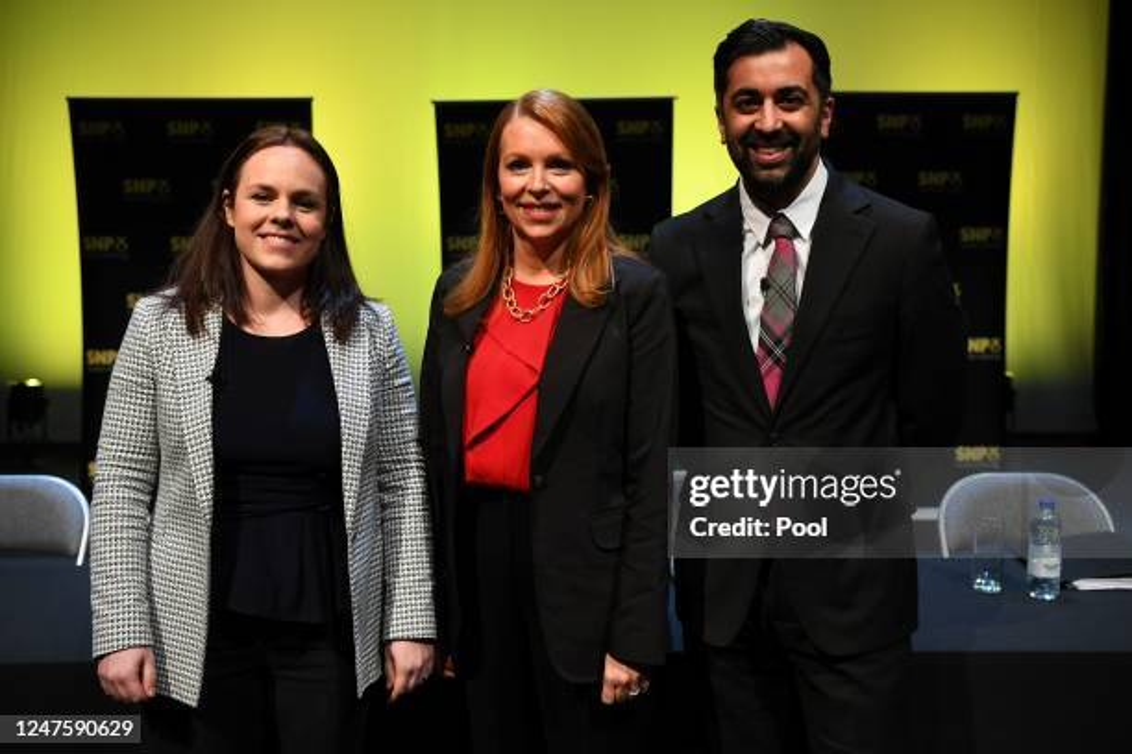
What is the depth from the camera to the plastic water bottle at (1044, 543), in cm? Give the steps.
Edges: (1044, 498), (1044, 600)
Actual size parallel to the image plane ≈ 23.4 cm
Apparent size = 600 - 498 = 102 px
Focal length ≈ 1210 px
Distance = focal length * actual size / apparent size = 1210 * 23.4 / 102 = 277.6 cm
